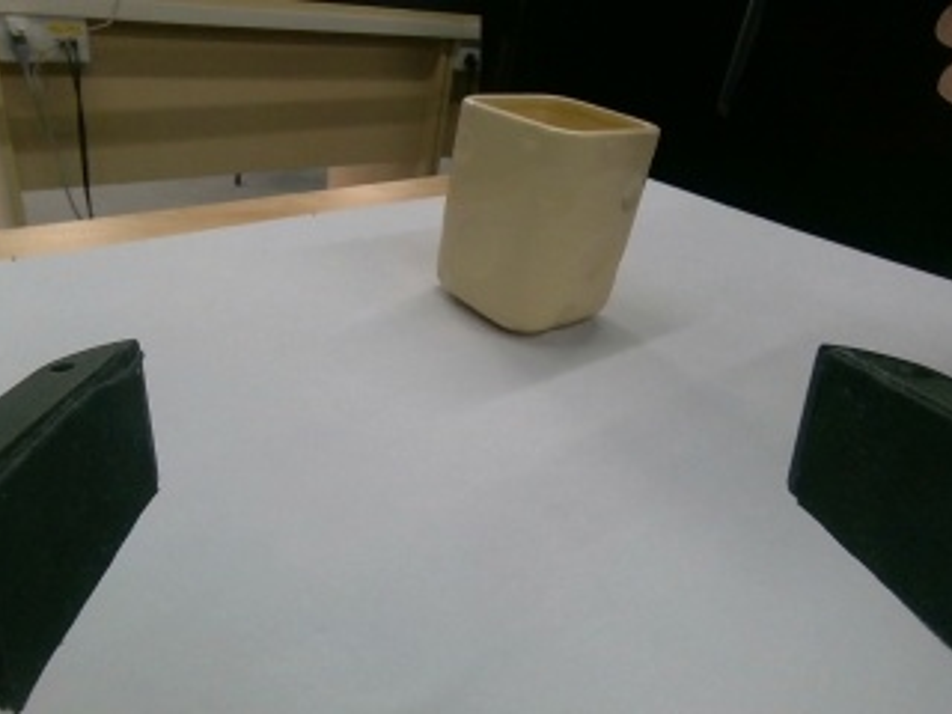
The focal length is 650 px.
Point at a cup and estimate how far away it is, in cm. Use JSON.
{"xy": [551, 156], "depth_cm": 29.8}
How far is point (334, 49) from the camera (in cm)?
165.2
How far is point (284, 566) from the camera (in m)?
0.209
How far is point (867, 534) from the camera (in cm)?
8.2
